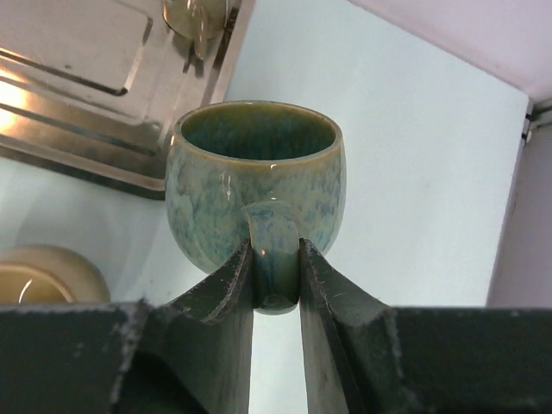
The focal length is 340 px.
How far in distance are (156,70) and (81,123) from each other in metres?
0.086

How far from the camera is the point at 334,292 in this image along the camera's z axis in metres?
0.087

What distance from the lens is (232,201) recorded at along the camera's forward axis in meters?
0.151

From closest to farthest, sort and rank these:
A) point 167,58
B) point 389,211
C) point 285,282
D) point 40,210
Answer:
point 285,282, point 40,210, point 167,58, point 389,211

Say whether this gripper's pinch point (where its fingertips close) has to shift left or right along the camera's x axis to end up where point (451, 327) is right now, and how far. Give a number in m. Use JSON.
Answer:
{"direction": "right", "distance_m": 0.018}

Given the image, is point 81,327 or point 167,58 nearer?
point 81,327

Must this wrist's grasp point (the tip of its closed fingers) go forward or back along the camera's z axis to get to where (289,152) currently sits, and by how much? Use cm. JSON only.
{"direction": "forward", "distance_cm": 7.3}

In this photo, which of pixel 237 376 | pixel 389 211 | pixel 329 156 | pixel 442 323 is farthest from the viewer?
pixel 389 211

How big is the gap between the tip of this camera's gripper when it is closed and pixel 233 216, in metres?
0.022

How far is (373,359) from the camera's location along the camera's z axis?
4.5 centimetres

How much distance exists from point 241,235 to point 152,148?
8.05 inches

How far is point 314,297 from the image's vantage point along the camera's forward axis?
0.090m

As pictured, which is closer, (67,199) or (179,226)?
(179,226)

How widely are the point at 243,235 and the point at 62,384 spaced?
0.126 metres

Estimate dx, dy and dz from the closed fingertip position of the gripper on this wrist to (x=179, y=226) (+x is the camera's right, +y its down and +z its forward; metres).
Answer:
(-0.048, -0.006, 0.022)

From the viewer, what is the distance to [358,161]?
0.379 m

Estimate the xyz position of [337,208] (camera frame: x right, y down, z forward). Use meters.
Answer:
(0.032, 0.002, 0.182)

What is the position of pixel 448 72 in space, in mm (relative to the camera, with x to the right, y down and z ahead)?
(217, -166, 424)

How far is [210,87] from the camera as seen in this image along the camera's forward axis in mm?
338

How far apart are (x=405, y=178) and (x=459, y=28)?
18.1 centimetres

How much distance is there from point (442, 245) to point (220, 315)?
0.391m

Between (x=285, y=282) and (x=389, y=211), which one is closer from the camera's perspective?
(x=285, y=282)

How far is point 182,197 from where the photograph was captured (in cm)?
16.3

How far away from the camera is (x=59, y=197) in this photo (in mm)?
298

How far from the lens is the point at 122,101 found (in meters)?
0.318

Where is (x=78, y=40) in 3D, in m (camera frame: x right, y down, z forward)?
(-0.183, -0.151, 0.312)

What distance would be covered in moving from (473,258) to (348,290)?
1.291ft
